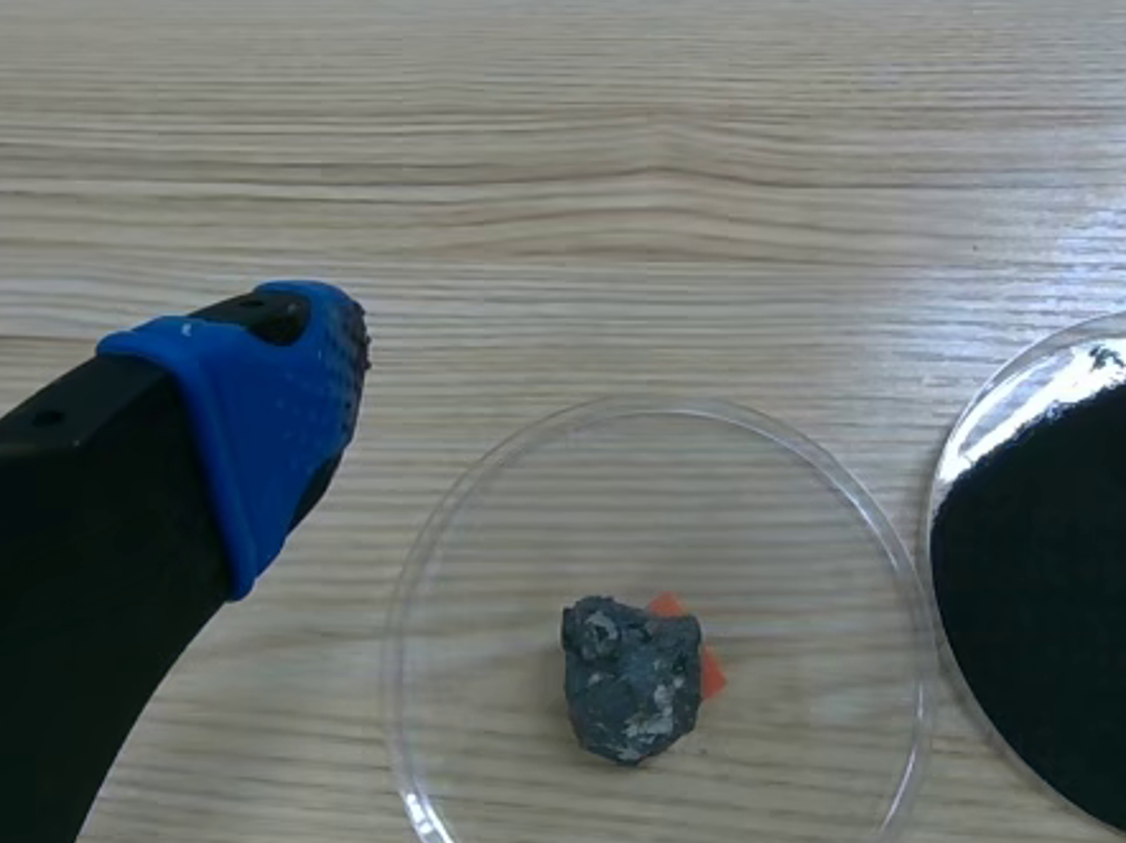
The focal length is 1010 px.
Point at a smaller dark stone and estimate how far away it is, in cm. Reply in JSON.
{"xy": [633, 681], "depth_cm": 15.6}
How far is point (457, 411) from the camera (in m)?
0.198
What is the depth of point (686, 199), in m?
0.211
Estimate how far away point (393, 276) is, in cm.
21.0
